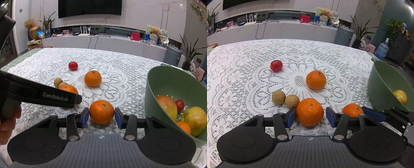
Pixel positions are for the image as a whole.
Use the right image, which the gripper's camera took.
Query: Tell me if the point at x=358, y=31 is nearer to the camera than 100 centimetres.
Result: no
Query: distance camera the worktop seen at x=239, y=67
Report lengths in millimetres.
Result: The distance between the lens and the worktop seen at x=239, y=67 is 225 millimetres.
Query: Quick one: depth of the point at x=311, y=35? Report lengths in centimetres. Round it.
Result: In camera coordinates, the point at x=311, y=35 has a depth of 136 centimetres.
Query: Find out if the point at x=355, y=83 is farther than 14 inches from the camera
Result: no
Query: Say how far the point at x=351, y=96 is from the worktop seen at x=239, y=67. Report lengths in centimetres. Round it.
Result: Taking depth into account, the point at x=351, y=96 and the worktop seen at x=239, y=67 are 32 centimetres apart.
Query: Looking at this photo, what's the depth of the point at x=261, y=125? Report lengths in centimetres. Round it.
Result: From the lens, the point at x=261, y=125 is about 7 centimetres away.
